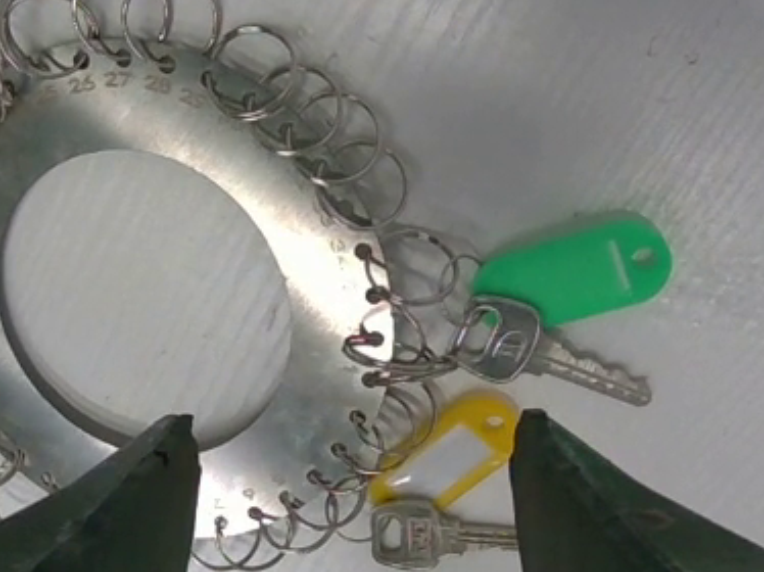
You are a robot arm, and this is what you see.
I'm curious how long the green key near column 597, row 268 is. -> 0.044 meters
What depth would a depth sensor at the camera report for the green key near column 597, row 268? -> 0.213 meters
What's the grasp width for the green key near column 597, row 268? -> 0.022 meters
